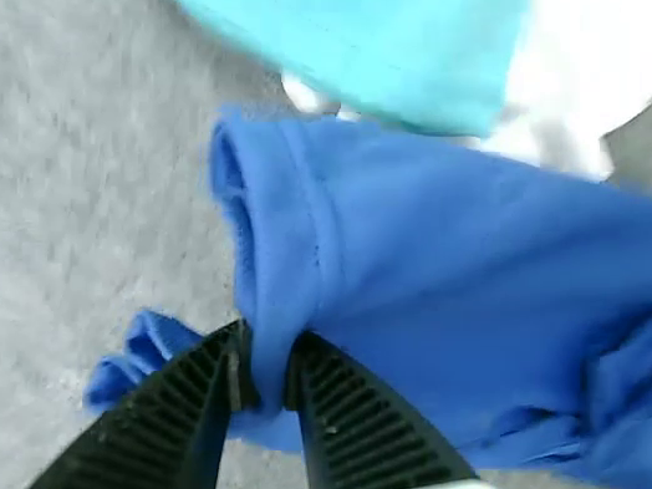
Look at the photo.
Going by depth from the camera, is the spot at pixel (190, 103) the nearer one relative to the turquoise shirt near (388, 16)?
nope

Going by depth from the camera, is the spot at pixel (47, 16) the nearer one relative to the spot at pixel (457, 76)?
nope

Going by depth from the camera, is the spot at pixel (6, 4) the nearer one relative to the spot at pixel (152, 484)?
nope

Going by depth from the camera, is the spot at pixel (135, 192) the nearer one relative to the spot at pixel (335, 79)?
nope

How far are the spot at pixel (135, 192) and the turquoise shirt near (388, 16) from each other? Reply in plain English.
Close to 5 inches.

